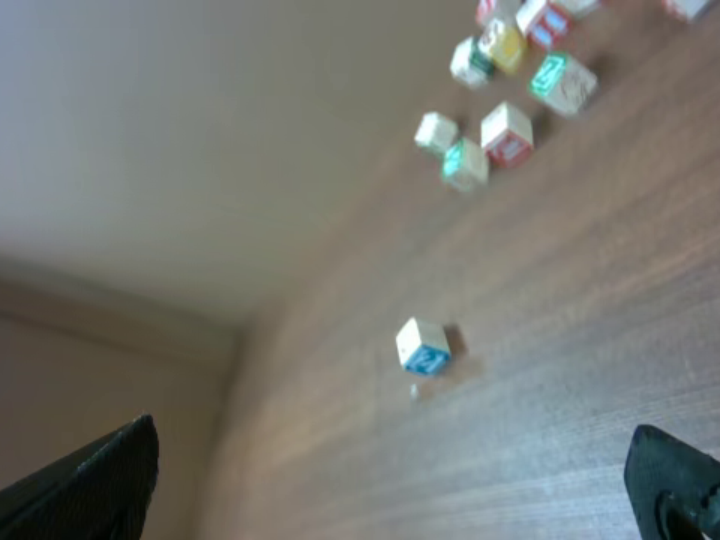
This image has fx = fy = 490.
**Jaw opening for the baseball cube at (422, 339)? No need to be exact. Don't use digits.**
four centimetres

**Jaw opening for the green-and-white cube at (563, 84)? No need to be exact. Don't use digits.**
four centimetres

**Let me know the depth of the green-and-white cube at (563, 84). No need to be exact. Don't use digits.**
thirty-four centimetres

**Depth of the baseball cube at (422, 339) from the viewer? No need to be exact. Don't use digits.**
thirty-eight centimetres

